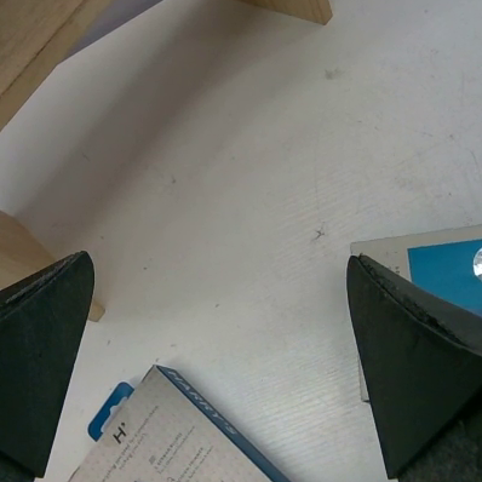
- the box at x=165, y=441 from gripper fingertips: 9.9 inches
